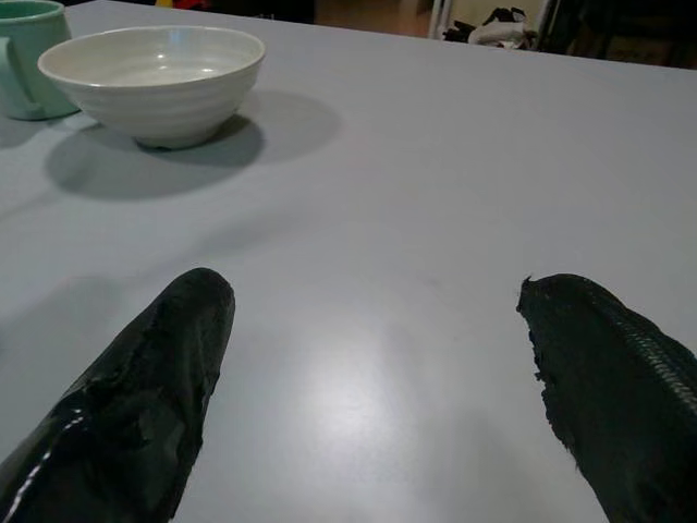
### Report the depth value at pixel 342,140. Measure in mm.
355

### Work out how far pixel 303,248 is from the camera's viewpoint. Measure in mm.
248

### I'm checking: pixel 334,405 further than 80 mm from the camera? Write 1 for yes and 0 for no.
1

### How far is pixel 142,145 beyond pixel 569,386 as seen from the camera in mm?
260

### Find the distance between pixel 547,290 and the camera. Measure in mm.
92

### Depth to pixel 167,168, please. Measure in mm.
317

### So how far is pixel 547,290 from pixel 334,405 in mm?
108

